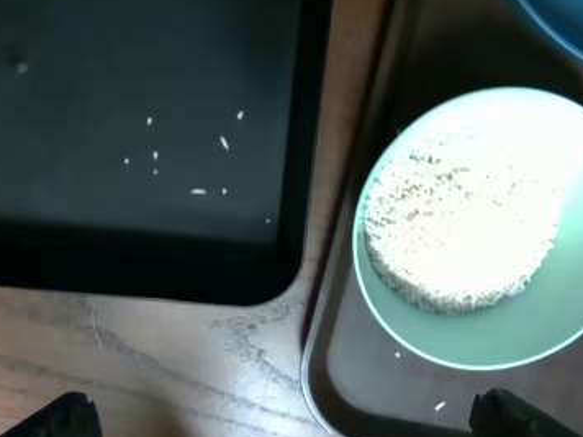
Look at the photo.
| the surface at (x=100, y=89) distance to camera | 24 centimeters |
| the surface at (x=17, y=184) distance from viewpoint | 25 centimeters |
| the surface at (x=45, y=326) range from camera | 27 centimeters |
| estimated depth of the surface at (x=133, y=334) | 27 centimeters |
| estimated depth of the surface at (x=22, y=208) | 25 centimeters |
